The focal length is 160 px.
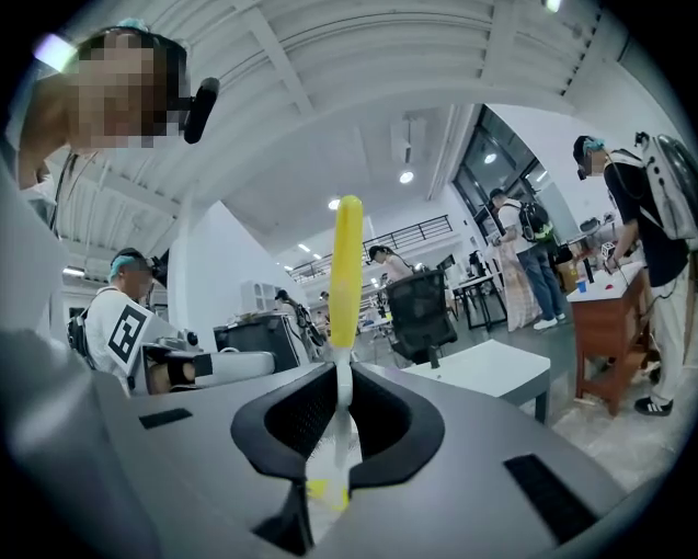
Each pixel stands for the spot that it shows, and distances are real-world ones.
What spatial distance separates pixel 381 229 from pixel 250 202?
5.38 m

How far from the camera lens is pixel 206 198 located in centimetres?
134.5

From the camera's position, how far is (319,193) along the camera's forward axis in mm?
5885

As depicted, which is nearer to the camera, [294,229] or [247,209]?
[247,209]

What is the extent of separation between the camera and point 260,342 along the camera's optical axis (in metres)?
1.27

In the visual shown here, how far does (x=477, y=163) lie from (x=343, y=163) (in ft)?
14.34

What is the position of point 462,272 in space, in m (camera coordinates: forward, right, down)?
(5.500, 4.229, -0.270)

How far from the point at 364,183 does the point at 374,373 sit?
22.903ft

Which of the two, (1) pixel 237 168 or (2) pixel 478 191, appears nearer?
(1) pixel 237 168

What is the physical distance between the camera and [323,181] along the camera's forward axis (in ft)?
17.89

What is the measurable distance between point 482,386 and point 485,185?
244.27 inches

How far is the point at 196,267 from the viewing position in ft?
3.96

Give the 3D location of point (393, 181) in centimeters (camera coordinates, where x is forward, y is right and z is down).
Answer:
(598.8, 179.9, -391.7)

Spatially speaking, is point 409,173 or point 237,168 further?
point 409,173

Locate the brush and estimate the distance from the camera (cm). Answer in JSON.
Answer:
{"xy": [347, 263], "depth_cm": 9.0}

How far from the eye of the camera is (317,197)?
19.792 ft

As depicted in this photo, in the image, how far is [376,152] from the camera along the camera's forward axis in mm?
4744

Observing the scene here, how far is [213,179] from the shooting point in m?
1.22
